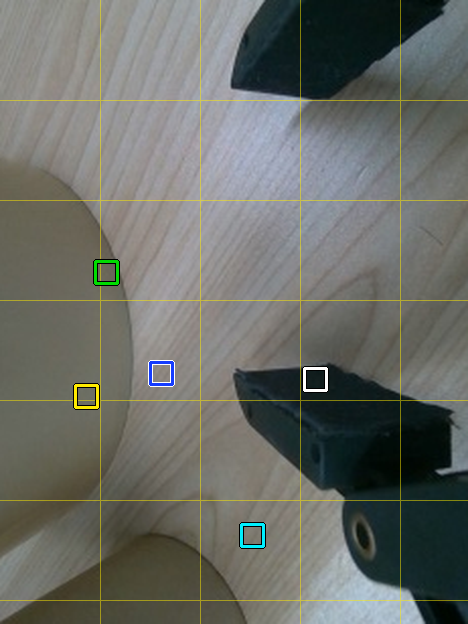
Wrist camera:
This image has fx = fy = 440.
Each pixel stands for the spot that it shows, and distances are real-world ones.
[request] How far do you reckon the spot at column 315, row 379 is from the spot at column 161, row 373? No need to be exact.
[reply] roughly 6 centimetres
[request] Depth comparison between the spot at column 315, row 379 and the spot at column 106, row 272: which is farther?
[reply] the spot at column 106, row 272
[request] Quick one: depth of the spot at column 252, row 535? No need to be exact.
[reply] roughly 12 centimetres
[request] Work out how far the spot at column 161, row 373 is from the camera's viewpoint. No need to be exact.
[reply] roughly 13 centimetres
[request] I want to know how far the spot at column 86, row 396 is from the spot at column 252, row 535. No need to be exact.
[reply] roughly 6 centimetres
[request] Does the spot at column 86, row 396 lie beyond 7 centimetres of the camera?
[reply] yes
